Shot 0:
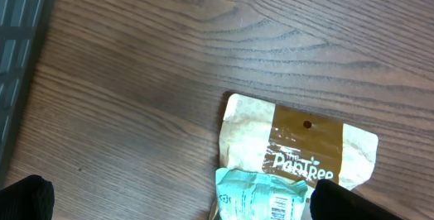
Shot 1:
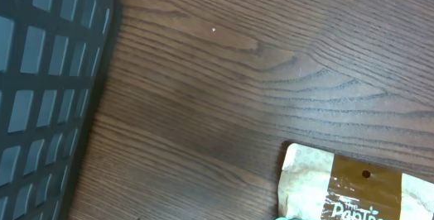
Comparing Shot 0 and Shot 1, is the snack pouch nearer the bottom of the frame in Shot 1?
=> yes
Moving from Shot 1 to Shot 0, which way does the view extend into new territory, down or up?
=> down
